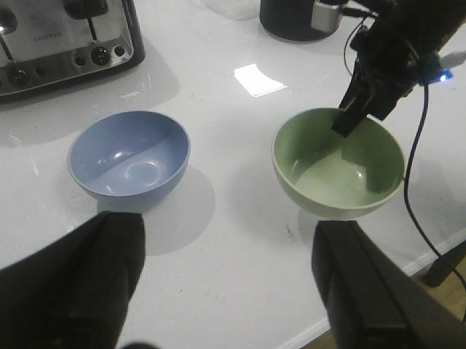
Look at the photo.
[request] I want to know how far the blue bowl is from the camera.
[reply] about 449 mm
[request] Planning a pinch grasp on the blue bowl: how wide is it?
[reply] about 131 mm
